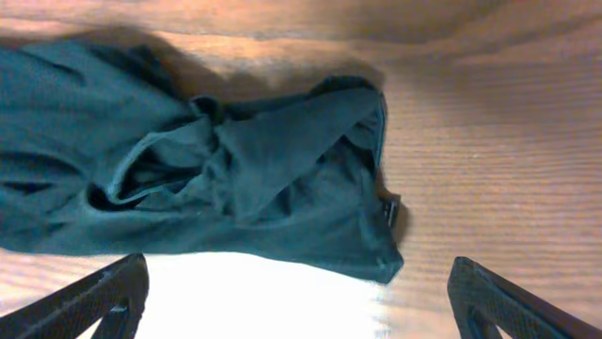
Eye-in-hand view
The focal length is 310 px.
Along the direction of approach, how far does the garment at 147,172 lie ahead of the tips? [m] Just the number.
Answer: 0.114
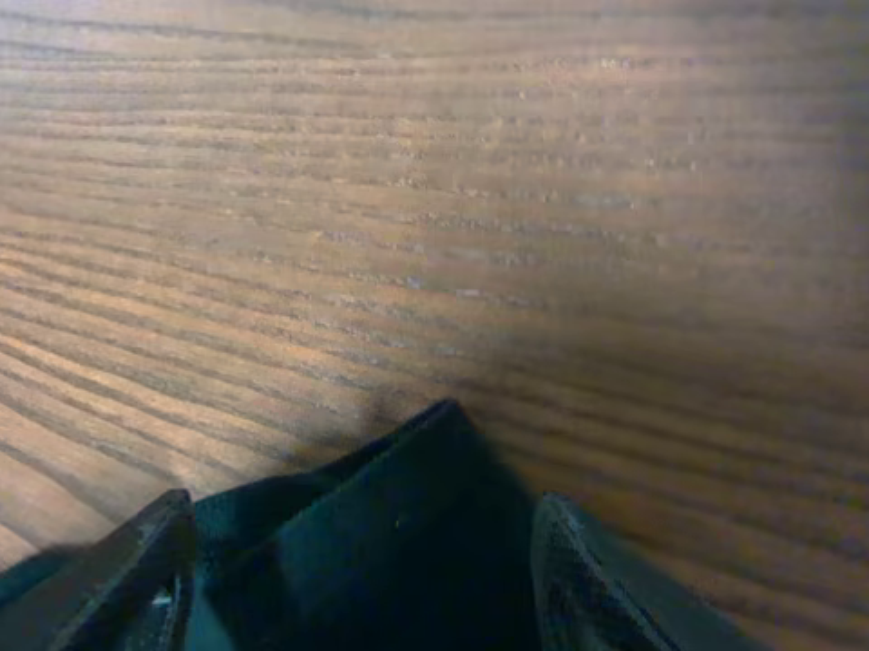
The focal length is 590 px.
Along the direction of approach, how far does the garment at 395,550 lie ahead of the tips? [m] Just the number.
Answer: 0.012
